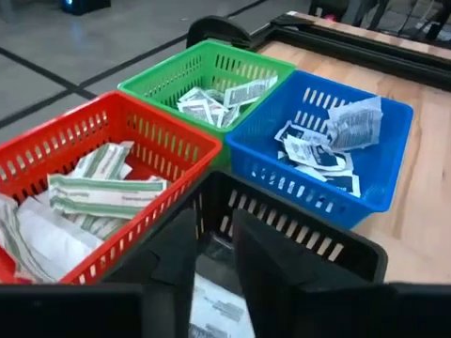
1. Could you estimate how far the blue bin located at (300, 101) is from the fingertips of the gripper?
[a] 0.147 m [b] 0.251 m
b
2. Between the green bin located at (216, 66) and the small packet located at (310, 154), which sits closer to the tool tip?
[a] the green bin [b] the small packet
b
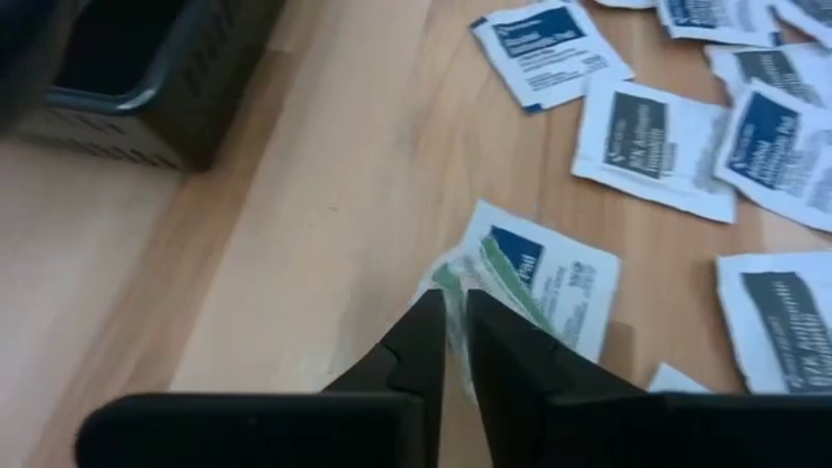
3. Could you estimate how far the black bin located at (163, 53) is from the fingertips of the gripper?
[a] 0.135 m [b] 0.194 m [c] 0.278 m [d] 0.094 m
d
